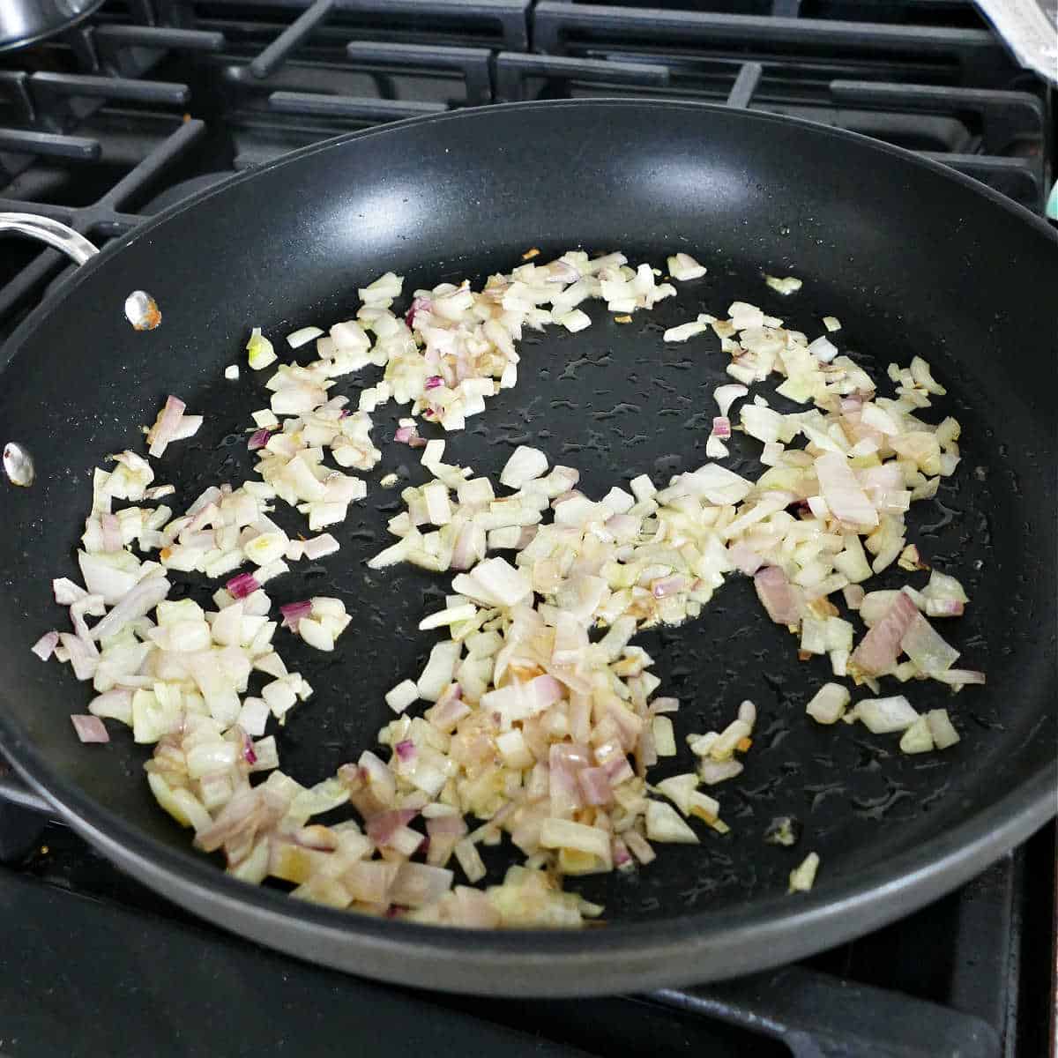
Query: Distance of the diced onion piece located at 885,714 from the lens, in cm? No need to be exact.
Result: 44 centimetres
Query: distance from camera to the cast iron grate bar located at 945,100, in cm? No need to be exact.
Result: 59 centimetres
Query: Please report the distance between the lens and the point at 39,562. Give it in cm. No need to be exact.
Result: 48 centimetres
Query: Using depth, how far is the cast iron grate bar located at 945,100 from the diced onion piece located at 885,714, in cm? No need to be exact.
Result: 26 centimetres
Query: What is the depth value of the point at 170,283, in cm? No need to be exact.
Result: 54 centimetres
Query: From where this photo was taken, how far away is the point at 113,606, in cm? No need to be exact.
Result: 48 centimetres
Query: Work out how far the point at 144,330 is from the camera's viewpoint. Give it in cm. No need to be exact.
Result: 53 centimetres
